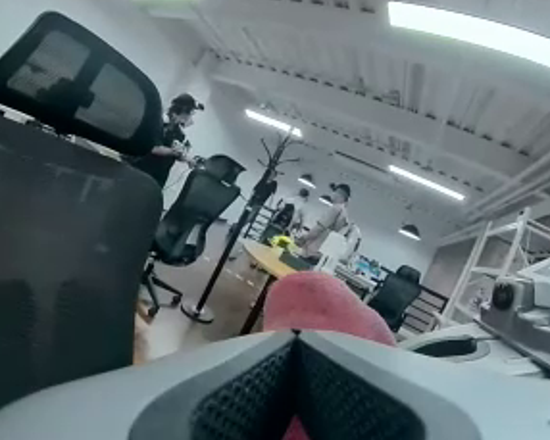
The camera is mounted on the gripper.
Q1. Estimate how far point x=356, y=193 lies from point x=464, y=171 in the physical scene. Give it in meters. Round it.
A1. Just about 1.80 meters.

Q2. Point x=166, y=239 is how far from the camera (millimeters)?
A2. I'd estimate 1910 millimeters.

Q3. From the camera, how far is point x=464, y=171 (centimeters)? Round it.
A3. Estimated at 362 centimeters.

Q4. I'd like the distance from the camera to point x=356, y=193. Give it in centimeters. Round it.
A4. The camera is 487 centimeters from point x=356, y=193.

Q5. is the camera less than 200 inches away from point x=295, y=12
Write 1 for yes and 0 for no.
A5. 1

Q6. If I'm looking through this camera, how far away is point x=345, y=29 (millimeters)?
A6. Roughly 2162 millimeters from the viewpoint.

